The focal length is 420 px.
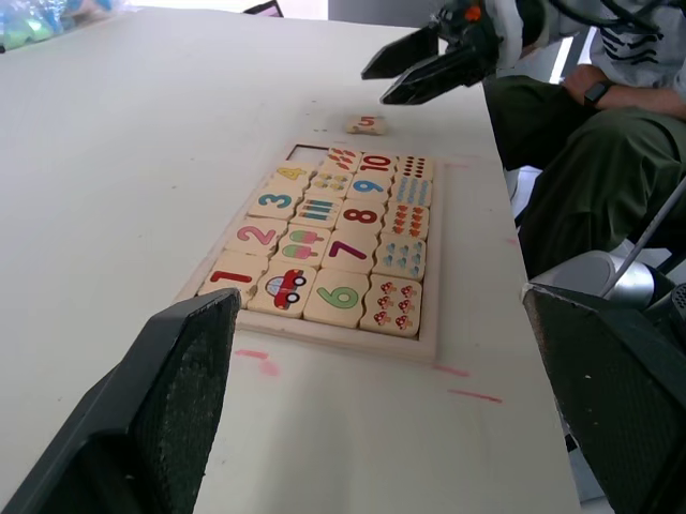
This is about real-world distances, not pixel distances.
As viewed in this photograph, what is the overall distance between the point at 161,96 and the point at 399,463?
0.411 metres

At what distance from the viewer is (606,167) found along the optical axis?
0.793 meters

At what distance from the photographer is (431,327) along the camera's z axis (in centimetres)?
20.8

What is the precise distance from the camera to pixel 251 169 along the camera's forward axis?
1.047 ft

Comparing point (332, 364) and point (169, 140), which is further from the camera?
point (169, 140)

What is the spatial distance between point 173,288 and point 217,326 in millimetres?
146

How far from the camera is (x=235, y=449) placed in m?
0.159

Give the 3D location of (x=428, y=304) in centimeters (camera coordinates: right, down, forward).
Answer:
(4.4, 2.6, 21.9)

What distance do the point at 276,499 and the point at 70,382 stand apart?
0.328ft

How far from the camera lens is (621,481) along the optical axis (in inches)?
2.71

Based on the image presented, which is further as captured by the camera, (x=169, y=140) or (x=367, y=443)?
(x=169, y=140)

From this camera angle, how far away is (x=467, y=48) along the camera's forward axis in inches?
12.61

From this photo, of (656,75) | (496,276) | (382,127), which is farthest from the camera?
(656,75)

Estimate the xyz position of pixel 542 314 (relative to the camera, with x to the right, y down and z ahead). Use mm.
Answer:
(45, 14, 95)

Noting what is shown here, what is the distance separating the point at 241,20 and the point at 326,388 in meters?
0.703

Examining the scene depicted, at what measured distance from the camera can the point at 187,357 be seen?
0.071 meters

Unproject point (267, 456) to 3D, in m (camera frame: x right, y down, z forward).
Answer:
(-0.028, 0.076, 0.157)

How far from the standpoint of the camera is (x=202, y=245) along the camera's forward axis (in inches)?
9.71

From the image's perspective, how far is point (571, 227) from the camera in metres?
0.799

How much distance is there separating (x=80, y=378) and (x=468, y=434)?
161 mm

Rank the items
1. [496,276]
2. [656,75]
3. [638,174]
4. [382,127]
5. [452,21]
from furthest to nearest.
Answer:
[656,75]
[638,174]
[382,127]
[452,21]
[496,276]

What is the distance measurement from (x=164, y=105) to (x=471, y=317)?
0.353 meters
